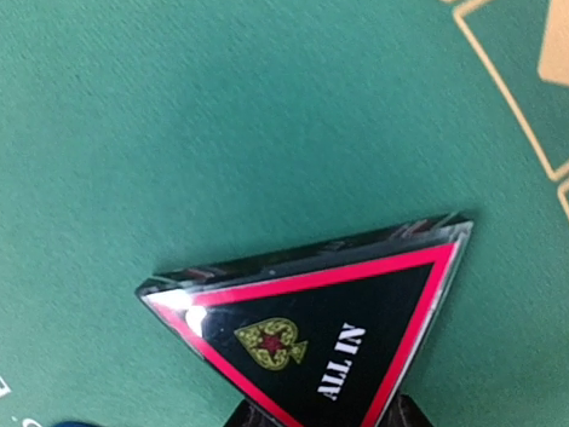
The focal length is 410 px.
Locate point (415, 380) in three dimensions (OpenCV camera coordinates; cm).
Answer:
(3.1, 4.1, 9.0)

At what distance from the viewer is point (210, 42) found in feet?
0.257

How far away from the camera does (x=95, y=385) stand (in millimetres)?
100

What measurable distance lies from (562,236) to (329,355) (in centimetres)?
5.9

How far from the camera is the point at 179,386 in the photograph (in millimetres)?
96

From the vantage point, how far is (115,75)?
8.1cm

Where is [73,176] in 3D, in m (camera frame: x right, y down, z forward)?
(-0.049, -0.008, 0.087)

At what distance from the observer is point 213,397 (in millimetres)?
96

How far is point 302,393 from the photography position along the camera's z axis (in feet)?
0.275

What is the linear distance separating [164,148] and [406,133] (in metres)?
0.050

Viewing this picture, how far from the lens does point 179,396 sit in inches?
3.82

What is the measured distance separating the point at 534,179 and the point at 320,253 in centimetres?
4.9

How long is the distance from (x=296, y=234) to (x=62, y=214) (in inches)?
2.22

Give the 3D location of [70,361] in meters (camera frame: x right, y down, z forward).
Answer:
(-0.060, 0.041, 0.099)

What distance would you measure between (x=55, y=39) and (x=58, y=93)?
0.53 inches

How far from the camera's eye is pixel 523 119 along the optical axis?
7.5 centimetres

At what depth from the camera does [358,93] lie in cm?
7.8

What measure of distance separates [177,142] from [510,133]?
0.070m
